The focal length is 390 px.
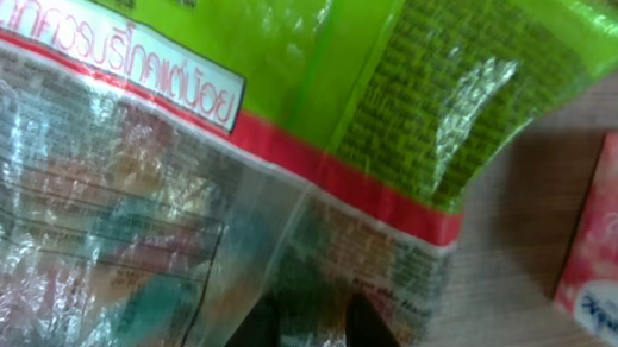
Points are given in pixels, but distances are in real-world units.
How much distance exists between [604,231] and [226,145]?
0.444ft

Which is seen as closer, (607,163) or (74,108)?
(74,108)

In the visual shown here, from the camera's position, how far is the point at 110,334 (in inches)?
3.91

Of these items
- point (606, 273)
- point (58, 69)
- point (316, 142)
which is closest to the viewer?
point (58, 69)

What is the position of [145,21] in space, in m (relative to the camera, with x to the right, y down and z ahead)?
(-0.038, -0.035, 0.090)

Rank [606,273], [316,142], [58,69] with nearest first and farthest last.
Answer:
1. [58,69]
2. [316,142]
3. [606,273]

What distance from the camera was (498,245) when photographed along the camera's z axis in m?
0.141

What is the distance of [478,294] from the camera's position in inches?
5.72

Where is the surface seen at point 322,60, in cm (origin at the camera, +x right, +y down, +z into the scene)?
(0.3, -3.0, 10.2)

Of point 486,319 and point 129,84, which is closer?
point 129,84

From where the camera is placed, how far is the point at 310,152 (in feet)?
0.351

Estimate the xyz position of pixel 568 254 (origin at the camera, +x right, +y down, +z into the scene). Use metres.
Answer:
(0.105, 0.033, 0.152)

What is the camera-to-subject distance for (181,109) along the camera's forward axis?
0.313 feet

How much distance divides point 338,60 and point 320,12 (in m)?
0.013

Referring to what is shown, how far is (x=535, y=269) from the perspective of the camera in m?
0.150

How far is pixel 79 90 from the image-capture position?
0.088 meters

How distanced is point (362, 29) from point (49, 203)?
89mm

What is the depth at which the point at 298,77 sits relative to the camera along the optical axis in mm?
102

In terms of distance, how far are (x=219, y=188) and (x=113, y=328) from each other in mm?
45

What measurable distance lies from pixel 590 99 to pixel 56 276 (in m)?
0.174

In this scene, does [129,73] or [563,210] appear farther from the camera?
[563,210]

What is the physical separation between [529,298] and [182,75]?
0.154 metres

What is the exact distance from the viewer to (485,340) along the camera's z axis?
0.154 m
